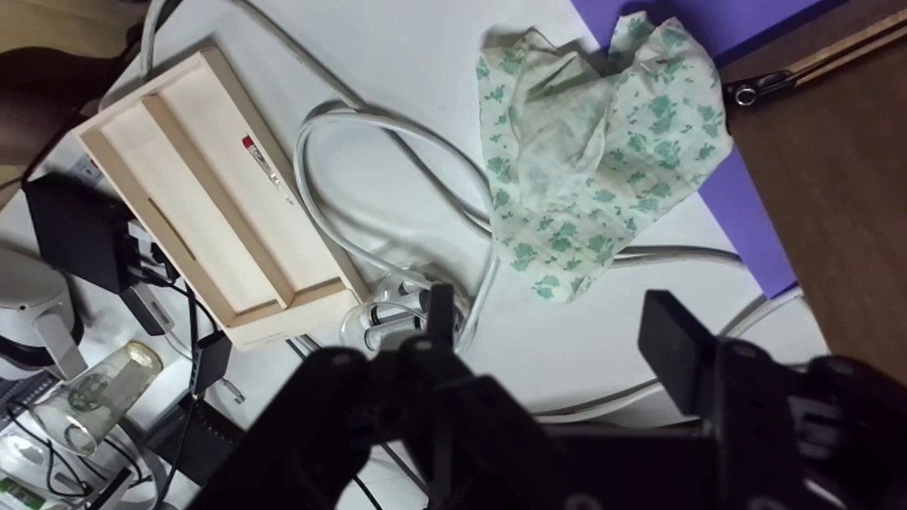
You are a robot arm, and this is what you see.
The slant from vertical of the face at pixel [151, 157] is 88 degrees.
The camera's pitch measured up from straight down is 37 degrees.
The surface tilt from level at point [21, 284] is 86 degrees.
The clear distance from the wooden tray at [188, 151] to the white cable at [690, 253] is 24 centimeters.
